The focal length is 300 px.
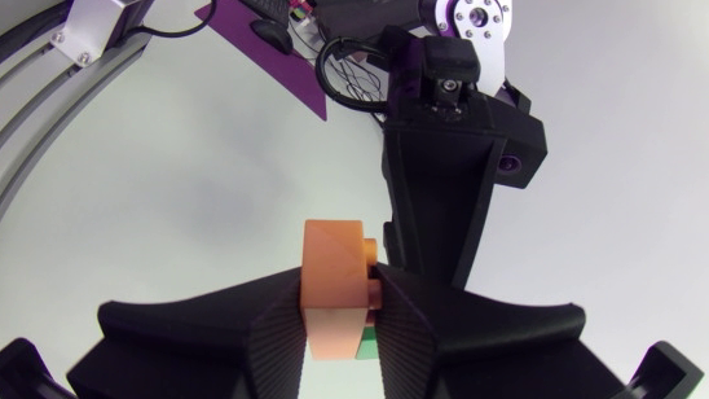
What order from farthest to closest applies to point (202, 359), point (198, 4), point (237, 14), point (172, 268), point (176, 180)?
point (237, 14) → point (198, 4) → point (176, 180) → point (172, 268) → point (202, 359)

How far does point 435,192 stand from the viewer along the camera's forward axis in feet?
0.359

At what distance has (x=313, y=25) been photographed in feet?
2.952

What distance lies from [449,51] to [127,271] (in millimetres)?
229

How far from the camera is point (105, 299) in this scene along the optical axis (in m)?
0.132

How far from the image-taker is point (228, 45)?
16.63 inches

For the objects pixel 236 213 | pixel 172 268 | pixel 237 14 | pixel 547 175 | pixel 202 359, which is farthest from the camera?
pixel 547 175

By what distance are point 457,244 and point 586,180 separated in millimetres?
807

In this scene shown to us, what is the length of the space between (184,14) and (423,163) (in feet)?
1.579

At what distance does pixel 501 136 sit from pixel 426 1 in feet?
0.379

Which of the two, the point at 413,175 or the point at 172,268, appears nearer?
the point at 413,175

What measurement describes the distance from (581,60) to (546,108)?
25.2cm

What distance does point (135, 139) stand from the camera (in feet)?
0.682

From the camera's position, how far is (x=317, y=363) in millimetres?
257

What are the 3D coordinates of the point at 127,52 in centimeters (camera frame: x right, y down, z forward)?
(-21.9, -14.1, 19.4)

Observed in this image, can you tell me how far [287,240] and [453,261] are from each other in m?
0.250

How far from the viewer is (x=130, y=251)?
165mm

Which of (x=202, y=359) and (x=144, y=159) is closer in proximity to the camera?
(x=202, y=359)

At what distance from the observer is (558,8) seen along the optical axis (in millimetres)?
771

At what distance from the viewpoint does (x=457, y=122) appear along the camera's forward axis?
109mm

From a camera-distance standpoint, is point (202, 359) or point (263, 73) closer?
point (202, 359)

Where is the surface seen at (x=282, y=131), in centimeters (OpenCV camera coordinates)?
(-10.9, -10.3, 43.2)

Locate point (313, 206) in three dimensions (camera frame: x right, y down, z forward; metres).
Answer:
(-0.055, 0.010, 0.400)
